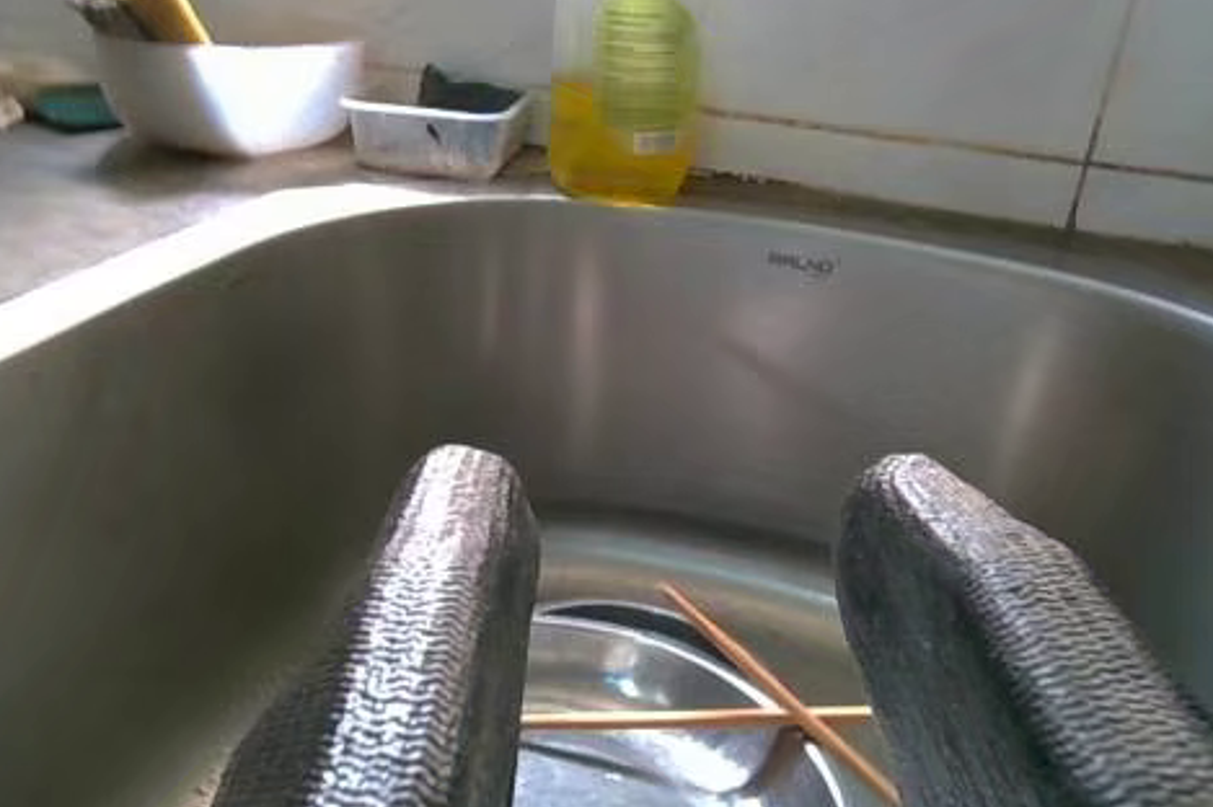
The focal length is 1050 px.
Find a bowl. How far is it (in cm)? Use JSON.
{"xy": [239, 102], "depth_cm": 49.2}
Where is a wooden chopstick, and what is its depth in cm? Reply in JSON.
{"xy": [704, 622], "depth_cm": 46.9}
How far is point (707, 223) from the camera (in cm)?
49.8
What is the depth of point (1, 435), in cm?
30.6
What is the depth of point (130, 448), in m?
0.357
